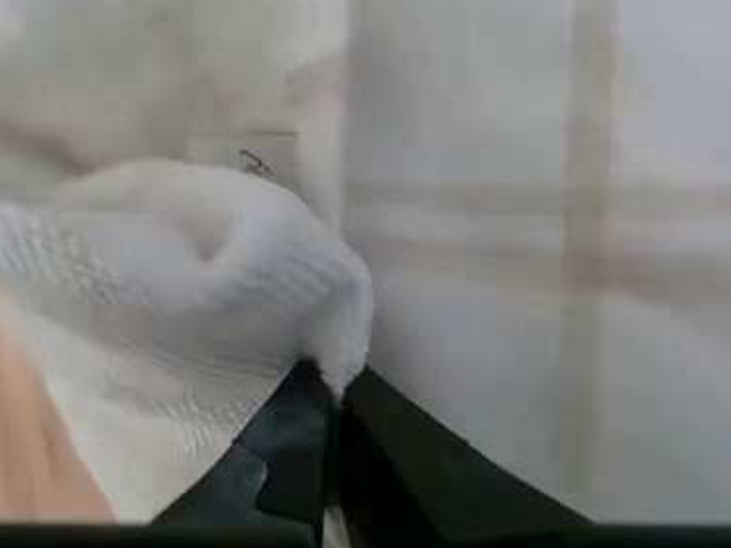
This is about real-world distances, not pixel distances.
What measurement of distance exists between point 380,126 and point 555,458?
0.07 metres

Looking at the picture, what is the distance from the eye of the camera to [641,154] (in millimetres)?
104

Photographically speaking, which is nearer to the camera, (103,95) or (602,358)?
(602,358)

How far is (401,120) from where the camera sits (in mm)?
120

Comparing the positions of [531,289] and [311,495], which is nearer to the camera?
[311,495]

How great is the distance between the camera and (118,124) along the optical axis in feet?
0.49

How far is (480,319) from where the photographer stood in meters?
0.11

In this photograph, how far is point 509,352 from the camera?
0.363ft

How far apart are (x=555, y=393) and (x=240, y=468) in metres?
0.06

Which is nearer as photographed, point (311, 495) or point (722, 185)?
point (311, 495)

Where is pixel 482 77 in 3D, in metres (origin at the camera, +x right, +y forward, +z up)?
(0.020, 0.114, 0.034)

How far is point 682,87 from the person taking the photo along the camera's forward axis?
0.336 feet

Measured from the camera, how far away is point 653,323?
0.10 m

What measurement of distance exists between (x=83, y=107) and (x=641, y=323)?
13.1 centimetres

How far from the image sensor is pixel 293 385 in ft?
0.28

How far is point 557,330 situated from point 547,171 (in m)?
0.03

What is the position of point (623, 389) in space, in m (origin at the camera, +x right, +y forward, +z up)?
(0.040, 0.105, -0.018)
